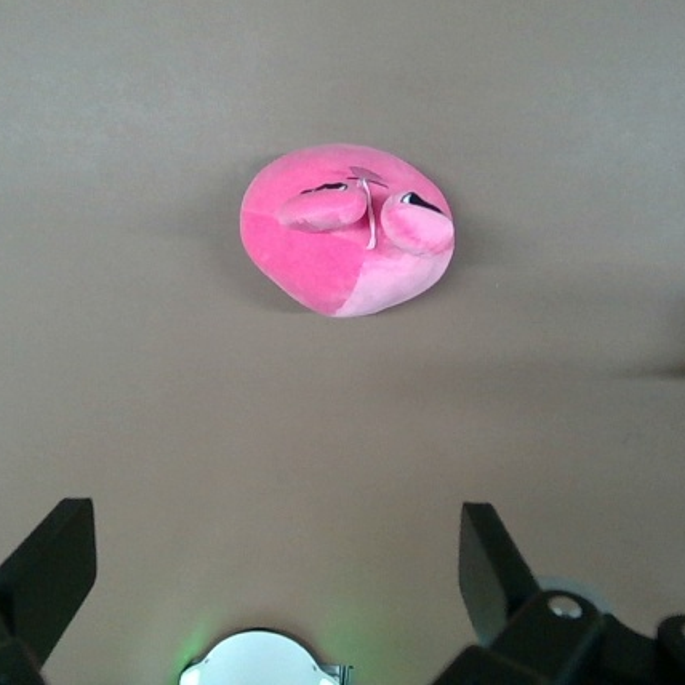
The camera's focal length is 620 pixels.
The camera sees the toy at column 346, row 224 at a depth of 17 inches.
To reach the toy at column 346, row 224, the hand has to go right.
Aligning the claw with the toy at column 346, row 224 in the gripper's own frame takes 1 inch to the right and 4 inches up.
